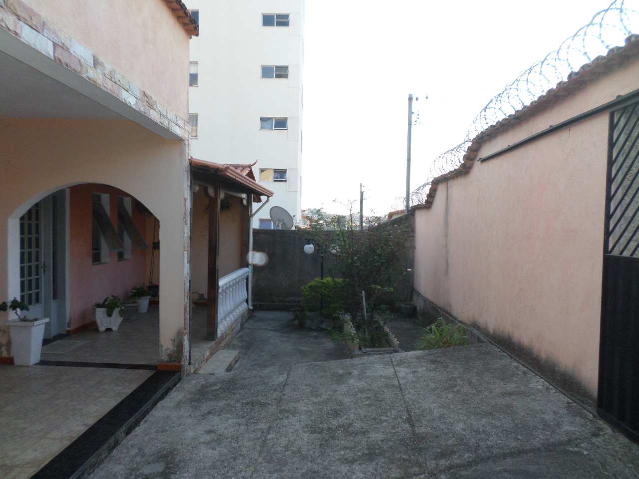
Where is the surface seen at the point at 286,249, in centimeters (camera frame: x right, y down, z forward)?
(-86, 25, 1114)

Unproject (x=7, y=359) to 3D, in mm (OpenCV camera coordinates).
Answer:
(-3824, 1479, 5293)

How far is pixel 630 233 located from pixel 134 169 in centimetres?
504

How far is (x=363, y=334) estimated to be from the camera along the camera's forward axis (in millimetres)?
7238

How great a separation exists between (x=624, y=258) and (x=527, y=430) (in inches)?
59.4

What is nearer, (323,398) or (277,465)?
(277,465)

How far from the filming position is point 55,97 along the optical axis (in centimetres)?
403

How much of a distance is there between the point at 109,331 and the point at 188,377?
105 inches

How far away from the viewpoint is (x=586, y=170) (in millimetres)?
3697

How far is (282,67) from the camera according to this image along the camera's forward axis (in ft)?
63.7

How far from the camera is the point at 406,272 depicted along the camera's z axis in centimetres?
805

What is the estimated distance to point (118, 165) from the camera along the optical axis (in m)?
5.20

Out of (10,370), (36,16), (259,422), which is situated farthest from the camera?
(10,370)

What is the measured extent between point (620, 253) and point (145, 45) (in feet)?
15.1

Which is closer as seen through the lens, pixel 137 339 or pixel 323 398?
pixel 323 398

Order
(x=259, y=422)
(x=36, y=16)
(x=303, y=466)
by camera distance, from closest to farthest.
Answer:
(x=36, y=16)
(x=303, y=466)
(x=259, y=422)

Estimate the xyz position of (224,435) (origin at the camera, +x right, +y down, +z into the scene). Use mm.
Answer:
(-836, 1723, 3795)

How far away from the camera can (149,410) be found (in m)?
4.35

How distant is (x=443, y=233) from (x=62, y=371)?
6654mm

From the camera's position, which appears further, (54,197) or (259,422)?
(54,197)

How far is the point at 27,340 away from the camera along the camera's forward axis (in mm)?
5199

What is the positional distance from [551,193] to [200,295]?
25.2 feet

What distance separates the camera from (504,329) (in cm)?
522
